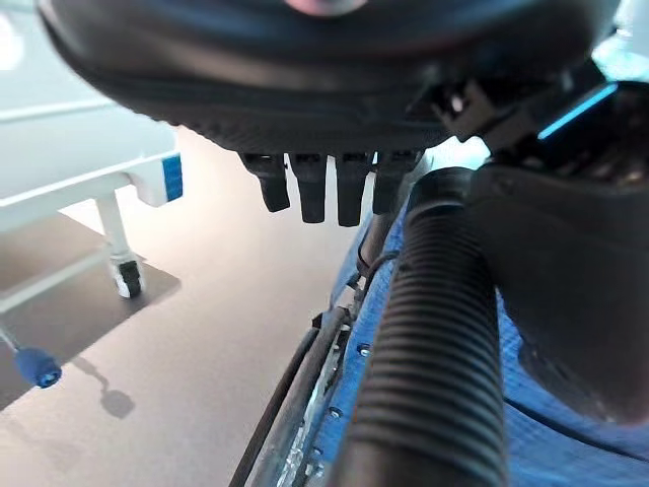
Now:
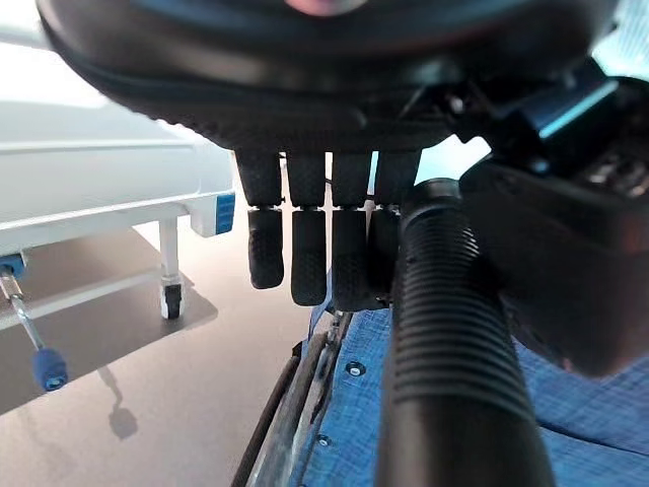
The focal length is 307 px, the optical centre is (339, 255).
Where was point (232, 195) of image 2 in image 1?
[177, 156]
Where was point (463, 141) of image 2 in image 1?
on the gripper
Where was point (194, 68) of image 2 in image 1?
on the gripper
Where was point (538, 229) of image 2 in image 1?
on the gripper
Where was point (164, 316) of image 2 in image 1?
[125, 295]
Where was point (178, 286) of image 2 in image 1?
[133, 263]
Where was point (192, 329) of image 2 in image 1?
[159, 303]
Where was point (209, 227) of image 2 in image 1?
[159, 195]
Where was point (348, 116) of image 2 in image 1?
on the gripper
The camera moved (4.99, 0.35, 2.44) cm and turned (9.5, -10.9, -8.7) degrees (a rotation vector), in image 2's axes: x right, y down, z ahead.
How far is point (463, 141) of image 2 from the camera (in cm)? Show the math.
Same point in image 1: it moves with the camera, so can't triangulate
Estimated depth ≈ 6.0 cm
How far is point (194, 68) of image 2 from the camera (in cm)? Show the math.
Same point in image 1: it moves with the camera, so can't triangulate
Estimated depth ≈ 5.2 cm
